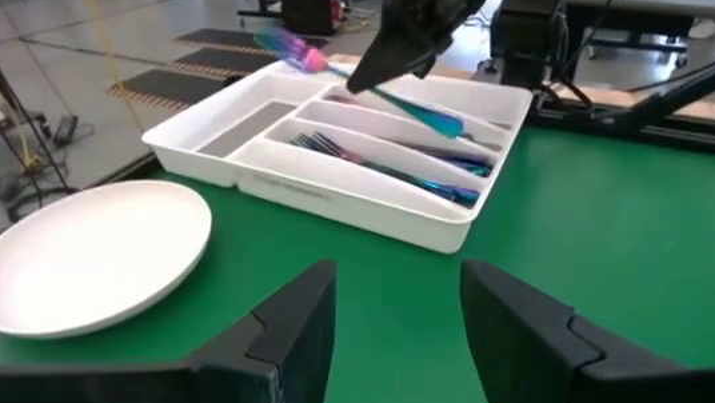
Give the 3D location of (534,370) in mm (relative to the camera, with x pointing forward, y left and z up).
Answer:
(70, -29, -28)

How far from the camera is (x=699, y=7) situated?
0.821 meters

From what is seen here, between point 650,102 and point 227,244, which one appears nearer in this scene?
point 227,244

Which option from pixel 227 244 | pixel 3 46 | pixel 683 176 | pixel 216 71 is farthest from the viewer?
pixel 3 46

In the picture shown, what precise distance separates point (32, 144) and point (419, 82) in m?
2.601

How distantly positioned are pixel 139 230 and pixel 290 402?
406 mm

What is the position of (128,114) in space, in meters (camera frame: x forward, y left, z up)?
(2.764, 1.454, 0.555)

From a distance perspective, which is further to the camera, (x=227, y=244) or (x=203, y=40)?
(x=203, y=40)

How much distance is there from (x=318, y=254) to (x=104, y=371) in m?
0.355

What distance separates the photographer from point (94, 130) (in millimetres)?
2585

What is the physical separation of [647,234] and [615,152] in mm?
151

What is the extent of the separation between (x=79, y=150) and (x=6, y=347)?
8.071 ft

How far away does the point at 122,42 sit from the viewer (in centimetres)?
399.0

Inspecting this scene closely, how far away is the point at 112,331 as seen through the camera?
330 mm

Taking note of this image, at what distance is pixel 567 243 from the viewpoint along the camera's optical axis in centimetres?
38.4

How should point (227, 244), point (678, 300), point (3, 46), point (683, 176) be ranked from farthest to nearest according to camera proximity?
1. point (3, 46)
2. point (683, 176)
3. point (227, 244)
4. point (678, 300)

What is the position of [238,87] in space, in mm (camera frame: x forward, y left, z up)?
(602, 165, 158)

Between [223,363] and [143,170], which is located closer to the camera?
[223,363]

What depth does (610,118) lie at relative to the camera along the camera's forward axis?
531 millimetres

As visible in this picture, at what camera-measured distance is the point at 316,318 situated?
0.256 feet

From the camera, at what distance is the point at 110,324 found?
0.315 m

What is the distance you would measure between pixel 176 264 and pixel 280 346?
13.37 inches

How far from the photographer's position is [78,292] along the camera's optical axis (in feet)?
1.170
